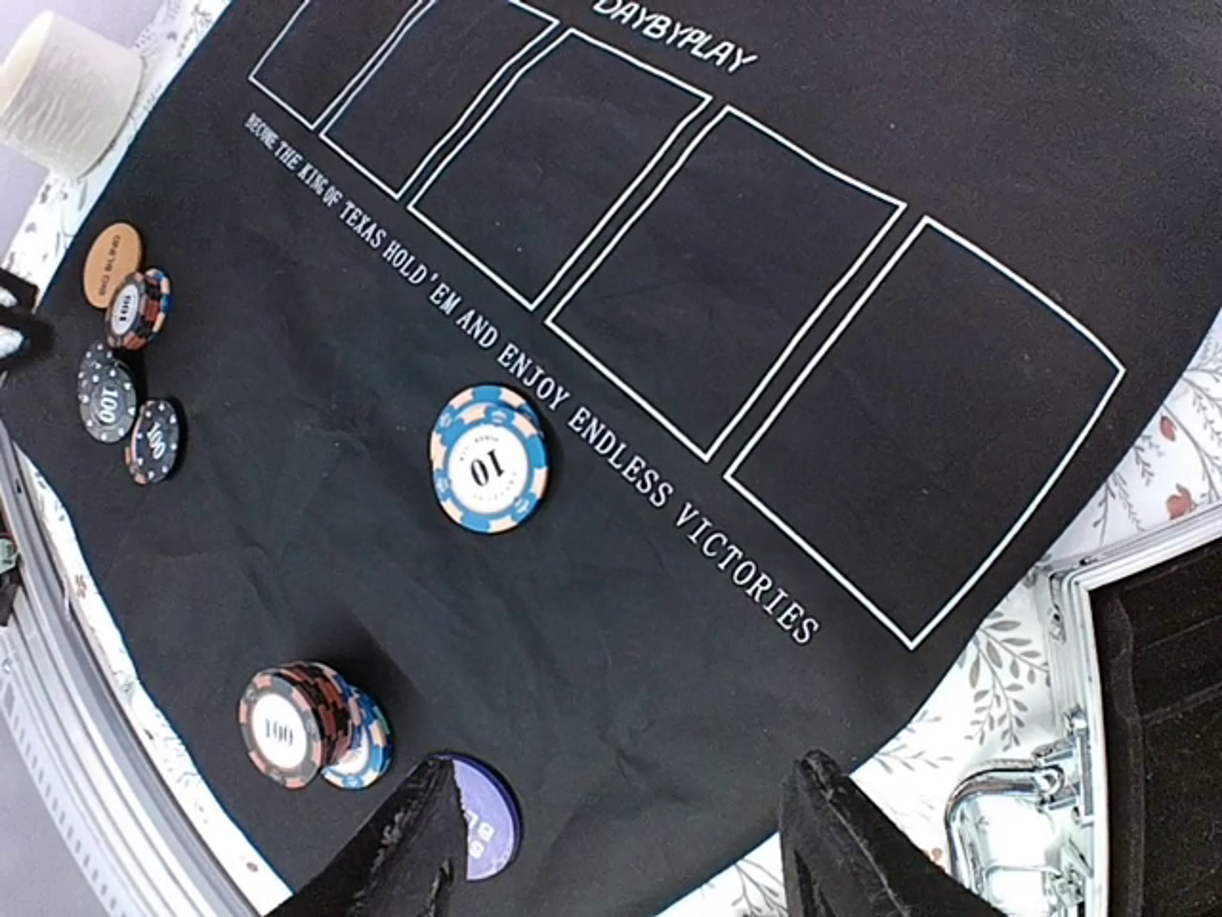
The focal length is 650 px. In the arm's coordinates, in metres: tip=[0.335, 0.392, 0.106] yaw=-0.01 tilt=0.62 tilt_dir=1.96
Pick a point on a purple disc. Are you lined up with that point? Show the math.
Purple disc: pixel (493, 830)
Where the gripper would land if lowered straight down: (702, 675)
Offset right in the image ~ -0.069 m
Offset up in the image ~ -0.059 m
Image right, in the arm's axes = (cos(yaw), sin(yaw)) = (cos(-0.01), sin(-0.01)) = (1.000, -0.010)
Image up, in the arm's axes = (-sin(yaw), cos(yaw)) = (0.010, 1.000)
Move = offset right * image right + offset up * image up = -0.069 * (1.000, -0.010) + (-0.059) * (0.010, 1.000) = (-0.070, -0.058) m
New position = tip + move = (0.335, 0.392) + (-0.070, -0.058) = (0.265, 0.334) m
Distance to move = sqrt((-0.070)**2 + (-0.058)**2) = 0.091 m
Lined up (within 0.02 m)? 0.091 >= 0.02, so no
